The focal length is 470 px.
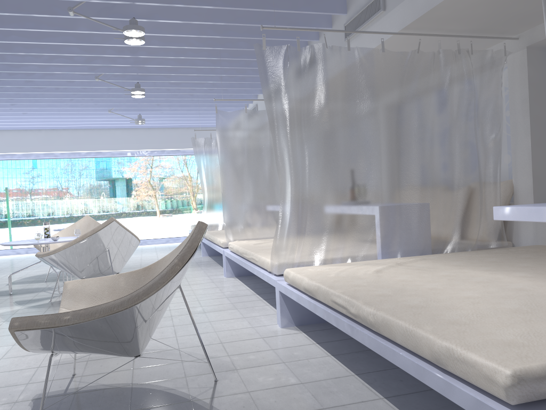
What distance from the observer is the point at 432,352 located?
1.43 meters

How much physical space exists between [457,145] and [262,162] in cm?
242

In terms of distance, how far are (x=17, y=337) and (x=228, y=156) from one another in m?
3.72

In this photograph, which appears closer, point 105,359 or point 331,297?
point 331,297

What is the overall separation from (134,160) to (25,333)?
1028 cm

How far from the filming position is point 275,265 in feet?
10.4

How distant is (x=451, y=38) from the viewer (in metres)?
3.64

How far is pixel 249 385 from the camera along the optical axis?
7.07 ft

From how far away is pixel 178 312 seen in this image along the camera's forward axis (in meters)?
3.68

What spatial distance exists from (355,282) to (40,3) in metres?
3.46

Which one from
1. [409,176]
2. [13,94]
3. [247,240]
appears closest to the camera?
[409,176]

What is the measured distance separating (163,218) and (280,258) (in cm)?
898

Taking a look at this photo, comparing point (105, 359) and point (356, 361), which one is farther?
point (105, 359)

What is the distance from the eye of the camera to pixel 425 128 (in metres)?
3.40

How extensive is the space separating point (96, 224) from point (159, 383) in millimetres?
4423

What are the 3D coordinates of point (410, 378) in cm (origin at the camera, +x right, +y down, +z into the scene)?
(62, 78, 214)

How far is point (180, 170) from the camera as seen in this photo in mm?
11823

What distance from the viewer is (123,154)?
32.5ft

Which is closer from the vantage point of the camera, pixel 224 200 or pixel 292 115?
pixel 292 115

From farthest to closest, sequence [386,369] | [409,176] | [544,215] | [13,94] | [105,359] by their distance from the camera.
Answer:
[13,94] > [409,176] > [105,359] > [386,369] > [544,215]

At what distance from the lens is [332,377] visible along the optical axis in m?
2.20

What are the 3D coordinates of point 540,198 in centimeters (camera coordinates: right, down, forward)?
(203, -5, 359)

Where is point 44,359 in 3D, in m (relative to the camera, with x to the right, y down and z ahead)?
(-1.30, 0.88, 2.69)
